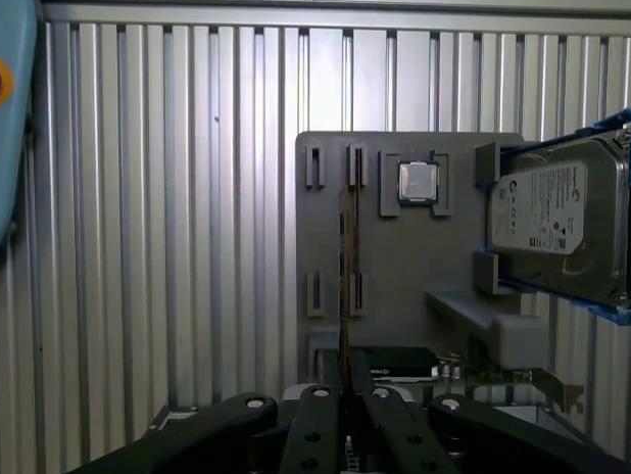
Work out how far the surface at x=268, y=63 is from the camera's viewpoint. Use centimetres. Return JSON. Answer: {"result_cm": 35.4}
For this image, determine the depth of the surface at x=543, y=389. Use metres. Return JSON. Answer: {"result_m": 0.276}
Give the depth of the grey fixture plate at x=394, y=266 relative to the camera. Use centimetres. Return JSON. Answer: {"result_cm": 36.1}
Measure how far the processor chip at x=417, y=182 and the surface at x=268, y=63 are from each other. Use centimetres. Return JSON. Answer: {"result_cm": 16.7}
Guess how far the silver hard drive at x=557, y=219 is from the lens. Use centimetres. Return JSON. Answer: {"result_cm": 26.7}
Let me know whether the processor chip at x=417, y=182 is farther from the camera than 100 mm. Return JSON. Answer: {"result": true}
